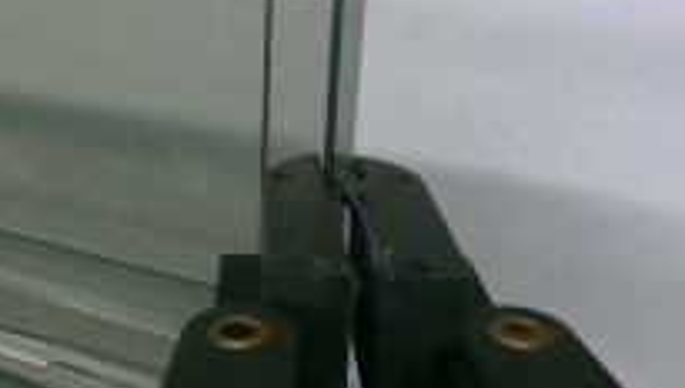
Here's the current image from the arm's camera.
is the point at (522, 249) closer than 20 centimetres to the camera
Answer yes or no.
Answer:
Yes.
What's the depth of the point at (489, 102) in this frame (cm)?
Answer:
Approximately 16.8 centimetres.
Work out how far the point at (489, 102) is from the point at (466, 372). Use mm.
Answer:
Approximately 106 millimetres.
